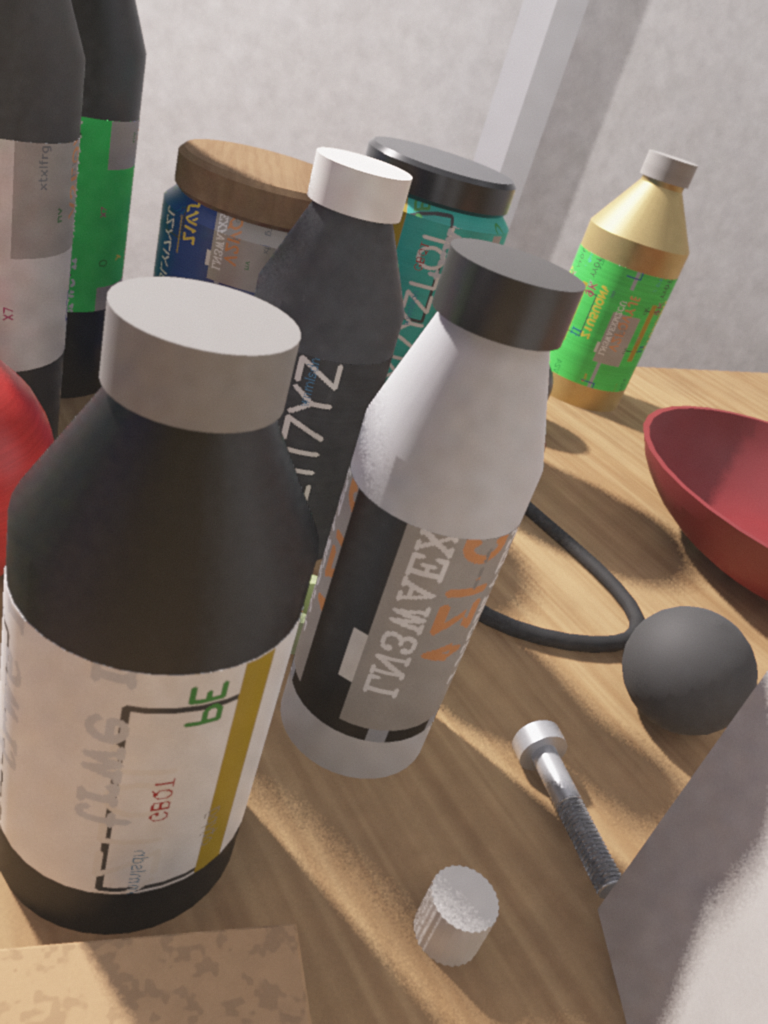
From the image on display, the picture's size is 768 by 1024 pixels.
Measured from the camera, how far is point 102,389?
0.425ft

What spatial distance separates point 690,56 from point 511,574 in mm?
3434

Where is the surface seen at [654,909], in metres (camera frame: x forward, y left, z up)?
(0.181, -0.061, -0.090)

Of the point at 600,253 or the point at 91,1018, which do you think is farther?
the point at 600,253

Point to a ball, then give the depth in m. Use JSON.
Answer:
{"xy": [689, 670], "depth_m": 0.250}

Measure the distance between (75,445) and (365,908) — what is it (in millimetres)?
129

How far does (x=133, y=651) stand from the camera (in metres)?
0.127

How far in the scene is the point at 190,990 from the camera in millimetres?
143

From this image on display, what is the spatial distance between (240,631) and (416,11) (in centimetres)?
309.4

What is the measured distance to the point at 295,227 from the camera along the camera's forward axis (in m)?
0.250

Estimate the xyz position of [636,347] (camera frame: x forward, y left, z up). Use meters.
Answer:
(0.507, -0.160, 0.104)

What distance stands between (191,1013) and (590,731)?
0.527 ft

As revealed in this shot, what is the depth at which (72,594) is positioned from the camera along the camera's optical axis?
0.403ft

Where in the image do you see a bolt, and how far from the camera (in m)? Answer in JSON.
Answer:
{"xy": [545, 758], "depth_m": 0.232}

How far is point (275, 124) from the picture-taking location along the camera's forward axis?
2.782 meters

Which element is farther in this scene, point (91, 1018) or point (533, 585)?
point (533, 585)

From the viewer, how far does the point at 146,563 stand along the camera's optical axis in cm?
12.2

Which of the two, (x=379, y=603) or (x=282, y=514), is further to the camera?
(x=379, y=603)

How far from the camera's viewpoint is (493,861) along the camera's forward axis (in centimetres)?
21.0
